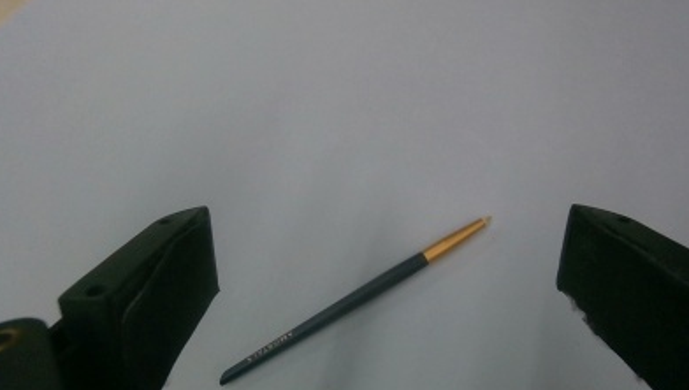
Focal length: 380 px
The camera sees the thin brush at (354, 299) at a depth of 185 millimetres.
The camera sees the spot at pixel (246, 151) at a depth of 237 millimetres.
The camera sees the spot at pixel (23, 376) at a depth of 51 millimetres.
